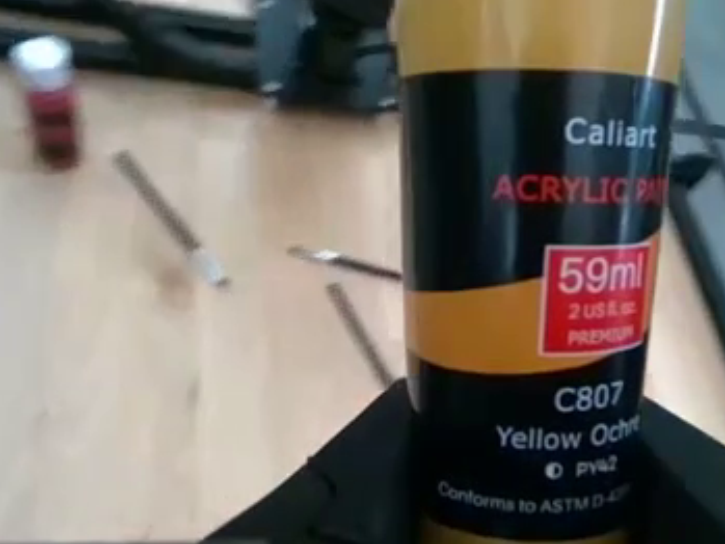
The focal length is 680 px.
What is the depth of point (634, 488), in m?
0.083
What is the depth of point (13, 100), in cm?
51.5
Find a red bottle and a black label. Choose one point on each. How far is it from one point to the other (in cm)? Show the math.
Red bottle: pixel (40, 57), depth ≈ 42.7 cm
Black label: pixel (532, 144), depth ≈ 7.1 cm
Offset in the image plane ≈ 30.2 cm
Depth offset = 42.7 - 7.1 = 35.6 cm
Distance = sqrt(offset in the image plane^2 + depth offset^2) = sqrt(30.2^2 + 35.6^2) = 46.7 cm
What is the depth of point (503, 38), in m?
0.069
